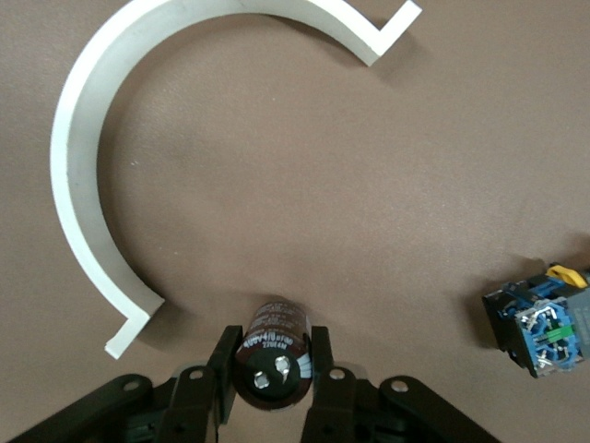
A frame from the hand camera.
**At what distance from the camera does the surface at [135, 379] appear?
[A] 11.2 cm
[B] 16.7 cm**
[A]

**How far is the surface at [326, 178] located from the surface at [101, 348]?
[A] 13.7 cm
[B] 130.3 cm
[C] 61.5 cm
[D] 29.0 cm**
[A]

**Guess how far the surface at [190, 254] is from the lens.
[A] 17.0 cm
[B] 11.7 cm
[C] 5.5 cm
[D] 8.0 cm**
[A]

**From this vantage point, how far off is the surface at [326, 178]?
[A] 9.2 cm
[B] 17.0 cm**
[B]

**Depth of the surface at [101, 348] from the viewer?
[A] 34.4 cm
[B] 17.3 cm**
[B]

